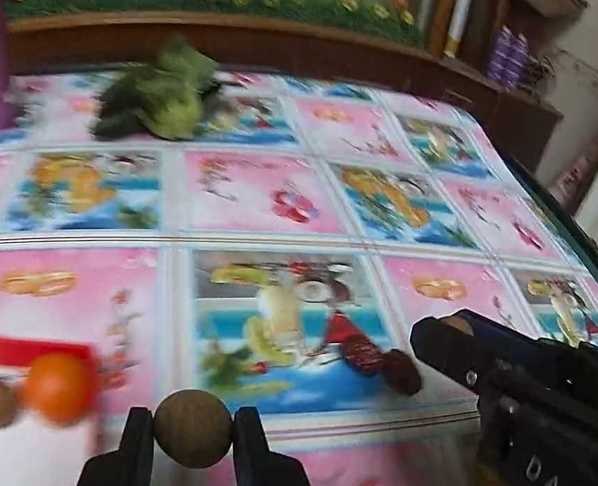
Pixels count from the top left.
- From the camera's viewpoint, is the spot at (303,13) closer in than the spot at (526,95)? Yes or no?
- Yes.
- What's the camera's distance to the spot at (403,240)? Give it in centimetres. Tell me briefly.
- The spot at (403,240) lies at roughly 36.8 centimetres from the camera.
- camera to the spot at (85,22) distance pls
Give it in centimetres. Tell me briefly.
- Measured from the camera, the spot at (85,22) is 99.3 centimetres away.
